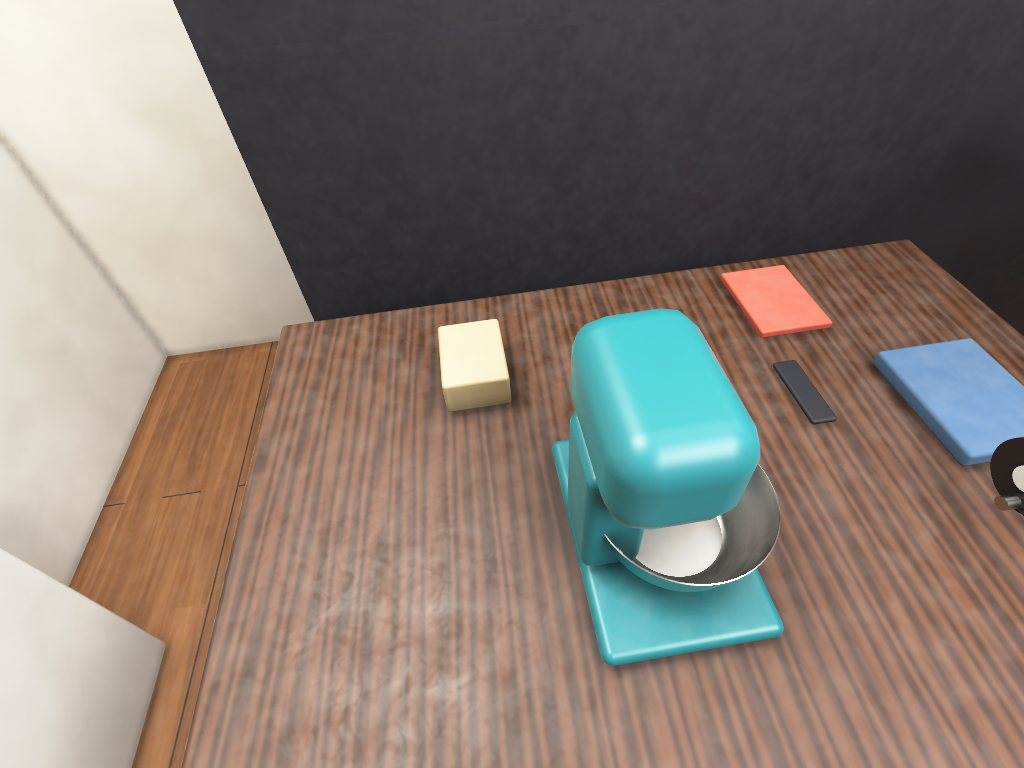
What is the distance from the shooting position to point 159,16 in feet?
5.294

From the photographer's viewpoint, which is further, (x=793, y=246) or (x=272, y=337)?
(x=272, y=337)

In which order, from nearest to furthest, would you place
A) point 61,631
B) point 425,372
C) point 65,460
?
point 425,372 < point 61,631 < point 65,460

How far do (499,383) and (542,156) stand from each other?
52.2cm

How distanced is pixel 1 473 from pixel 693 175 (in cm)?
214.4

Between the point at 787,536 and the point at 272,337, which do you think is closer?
the point at 787,536

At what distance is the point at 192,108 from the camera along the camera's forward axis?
1.805m

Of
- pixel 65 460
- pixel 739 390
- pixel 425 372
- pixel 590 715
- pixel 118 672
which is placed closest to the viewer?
pixel 590 715

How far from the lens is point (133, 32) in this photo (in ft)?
5.357

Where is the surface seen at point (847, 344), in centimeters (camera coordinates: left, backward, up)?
(-70.9, -112.3, 8.4)

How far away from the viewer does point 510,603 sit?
0.803 m

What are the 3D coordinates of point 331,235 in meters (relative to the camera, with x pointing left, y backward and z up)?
(0.415, -1.221, 0.342)

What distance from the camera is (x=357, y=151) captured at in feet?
3.588

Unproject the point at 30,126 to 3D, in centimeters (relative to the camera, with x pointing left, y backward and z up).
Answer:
(161.0, -177.6, 86.1)

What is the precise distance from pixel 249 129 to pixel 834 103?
1.231 meters

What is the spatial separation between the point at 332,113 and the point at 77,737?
1555mm

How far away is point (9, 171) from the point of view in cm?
180.0

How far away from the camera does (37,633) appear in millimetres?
1206

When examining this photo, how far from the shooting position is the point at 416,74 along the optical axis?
100.6 cm

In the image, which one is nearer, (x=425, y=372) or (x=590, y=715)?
(x=590, y=715)

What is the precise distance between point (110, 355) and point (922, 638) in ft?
8.739

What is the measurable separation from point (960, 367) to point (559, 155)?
89.9cm

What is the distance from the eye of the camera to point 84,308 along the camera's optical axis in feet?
6.737
